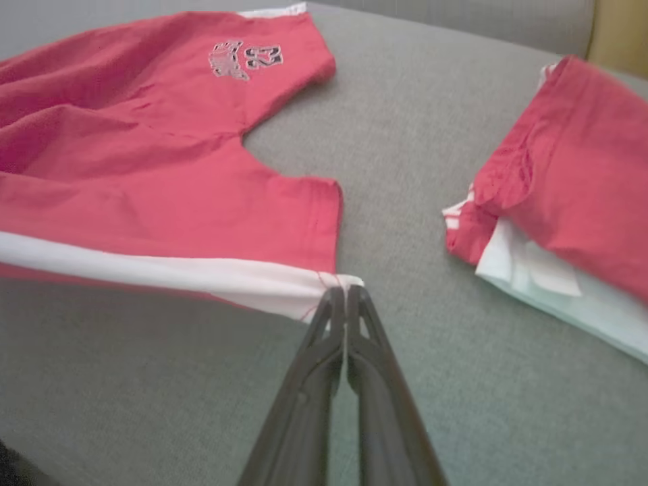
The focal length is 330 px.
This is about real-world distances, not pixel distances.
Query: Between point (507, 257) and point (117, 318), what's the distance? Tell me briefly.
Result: About 24.4 cm apart.
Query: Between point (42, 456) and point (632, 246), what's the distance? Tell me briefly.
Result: About 35.2 cm apart.
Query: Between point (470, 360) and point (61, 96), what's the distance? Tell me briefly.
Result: About 35.9 cm apart.
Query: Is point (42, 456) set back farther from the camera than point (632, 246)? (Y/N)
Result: Y
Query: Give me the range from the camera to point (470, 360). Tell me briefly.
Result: Estimated at 18.2 cm.
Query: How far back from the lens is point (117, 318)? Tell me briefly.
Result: It's roughly 21.5 cm from the lens.
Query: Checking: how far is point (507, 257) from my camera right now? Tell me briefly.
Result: Depth: 18.8 cm.
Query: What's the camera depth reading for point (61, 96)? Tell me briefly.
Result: 27.8 cm, roughly.
